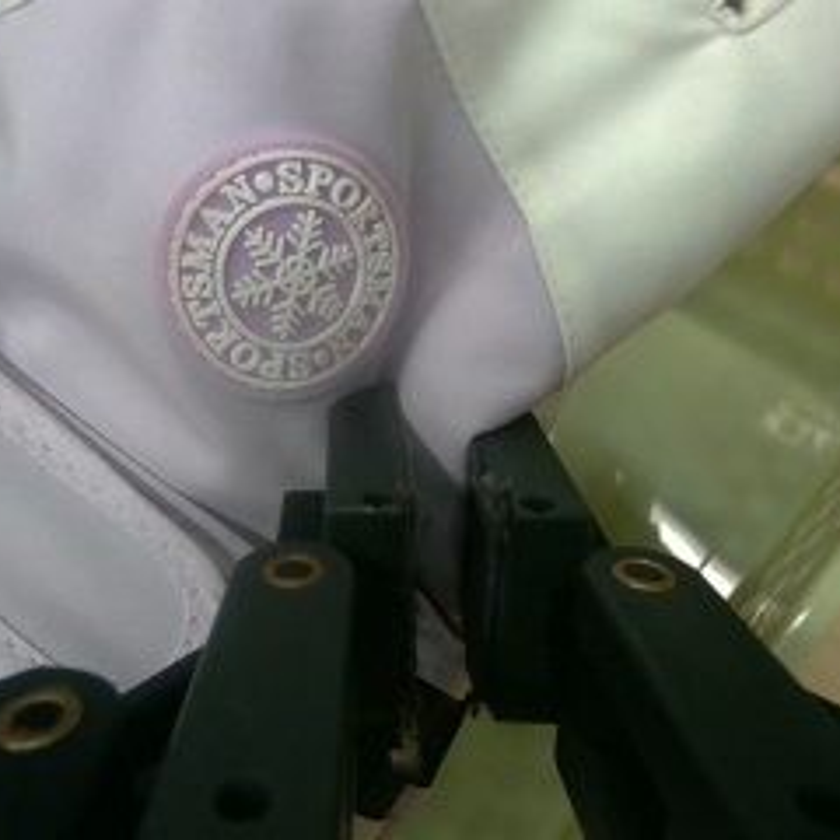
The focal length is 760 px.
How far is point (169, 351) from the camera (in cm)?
8.4
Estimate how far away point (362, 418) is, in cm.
9.0
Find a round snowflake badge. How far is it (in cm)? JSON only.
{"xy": [285, 236], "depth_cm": 8.0}
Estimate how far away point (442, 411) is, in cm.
9.3
